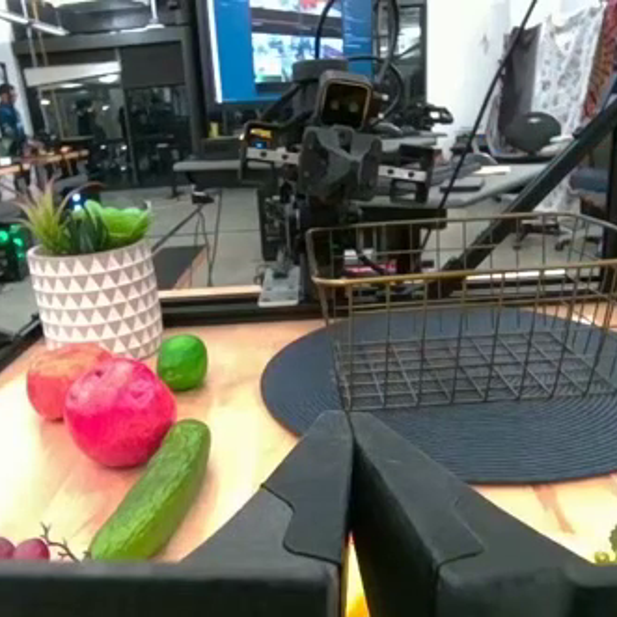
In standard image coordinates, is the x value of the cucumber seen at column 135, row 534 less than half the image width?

Yes

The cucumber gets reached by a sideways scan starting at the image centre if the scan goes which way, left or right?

Left

